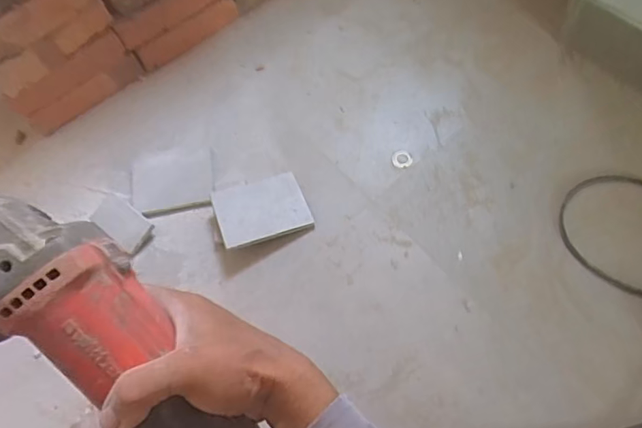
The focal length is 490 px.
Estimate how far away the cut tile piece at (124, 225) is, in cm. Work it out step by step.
Opposite edges: (100, 203), (146, 242)
True size ≈ 8.6 cm
Size in the image = √((146 - 100)² + (242 - 203)²) = 60 px
Distance from the camera = focal length · true size / size in the image = 490 · 8.6 / 60 = 70.2 cm
